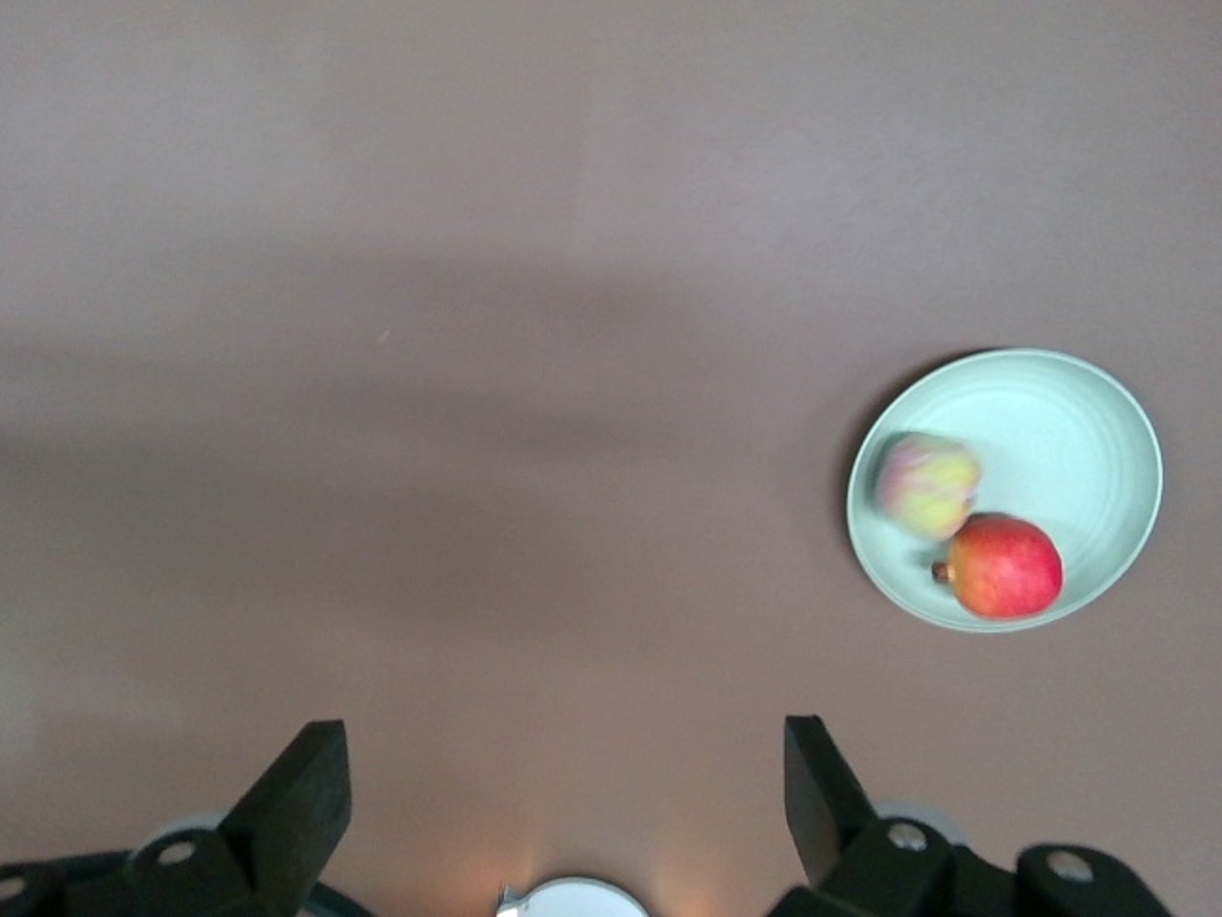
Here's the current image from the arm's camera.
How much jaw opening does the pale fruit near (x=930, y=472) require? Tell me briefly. Best guess: 6.4 centimetres.
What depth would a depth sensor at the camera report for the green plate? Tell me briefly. Roughly 56.5 centimetres.
